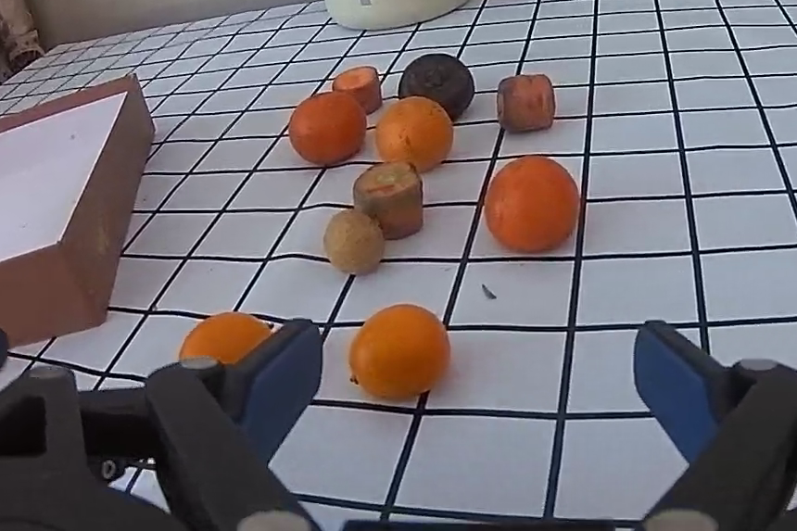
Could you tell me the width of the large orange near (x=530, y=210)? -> That'd be about 0.04m.
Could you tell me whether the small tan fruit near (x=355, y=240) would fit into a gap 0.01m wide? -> No.
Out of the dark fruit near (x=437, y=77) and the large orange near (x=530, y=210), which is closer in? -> The closer one is the large orange.
